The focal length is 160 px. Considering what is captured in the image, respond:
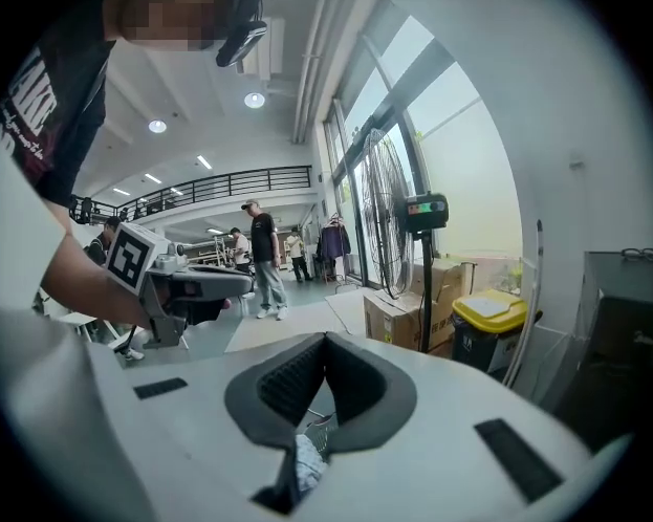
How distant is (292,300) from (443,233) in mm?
2517

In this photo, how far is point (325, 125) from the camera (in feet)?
11.508

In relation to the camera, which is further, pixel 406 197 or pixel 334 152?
pixel 334 152

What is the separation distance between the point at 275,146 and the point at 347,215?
3487mm

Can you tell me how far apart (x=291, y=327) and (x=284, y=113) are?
5.714 metres

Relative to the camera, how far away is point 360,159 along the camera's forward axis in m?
2.413

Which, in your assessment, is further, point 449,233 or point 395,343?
point 449,233

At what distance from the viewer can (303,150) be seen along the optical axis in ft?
14.718

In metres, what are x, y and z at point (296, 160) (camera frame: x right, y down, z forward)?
(-0.964, -3.196, 4.471)

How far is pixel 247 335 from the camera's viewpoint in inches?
65.55

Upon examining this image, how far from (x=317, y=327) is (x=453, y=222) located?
179.3cm

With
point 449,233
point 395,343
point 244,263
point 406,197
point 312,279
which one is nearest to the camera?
point 406,197

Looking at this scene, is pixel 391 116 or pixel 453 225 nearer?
pixel 453 225

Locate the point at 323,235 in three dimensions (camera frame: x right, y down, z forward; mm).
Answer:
(-65, -525, 3188)

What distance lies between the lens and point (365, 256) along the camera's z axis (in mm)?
2941

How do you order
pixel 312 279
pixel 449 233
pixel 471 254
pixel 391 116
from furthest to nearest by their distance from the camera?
pixel 312 279, pixel 391 116, pixel 449 233, pixel 471 254

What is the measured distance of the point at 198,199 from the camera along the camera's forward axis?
12.705ft

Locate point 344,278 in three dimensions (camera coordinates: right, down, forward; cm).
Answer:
(42.4, 41.4, 374.3)

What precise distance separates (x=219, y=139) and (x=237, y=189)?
1877 mm

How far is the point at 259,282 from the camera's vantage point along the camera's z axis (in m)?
2.124

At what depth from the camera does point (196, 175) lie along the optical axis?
13.363ft

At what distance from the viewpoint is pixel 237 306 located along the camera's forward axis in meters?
2.722

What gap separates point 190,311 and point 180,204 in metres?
6.015
